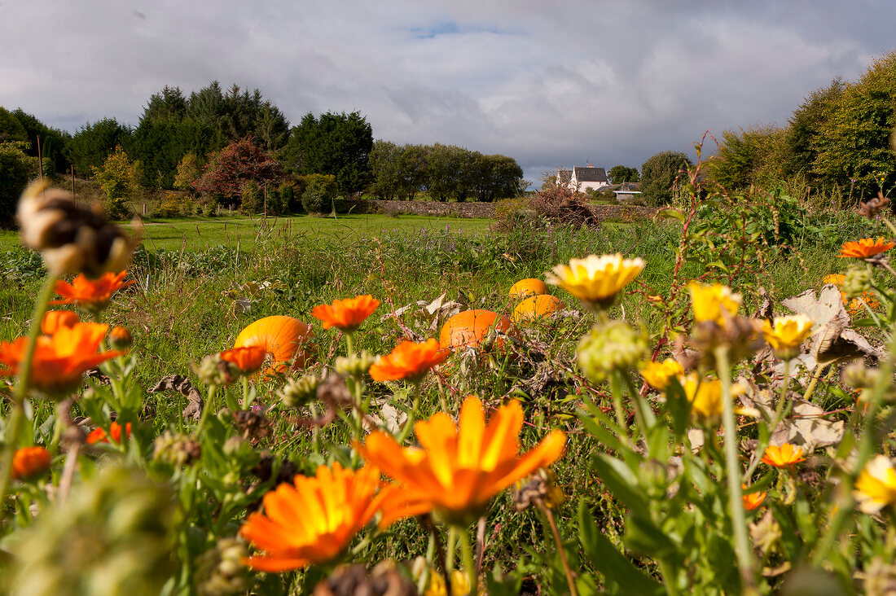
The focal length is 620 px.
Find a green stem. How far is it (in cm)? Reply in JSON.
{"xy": [735, 475], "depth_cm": 25.0}
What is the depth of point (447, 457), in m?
0.262
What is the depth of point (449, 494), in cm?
25.1
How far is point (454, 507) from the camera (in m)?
0.253
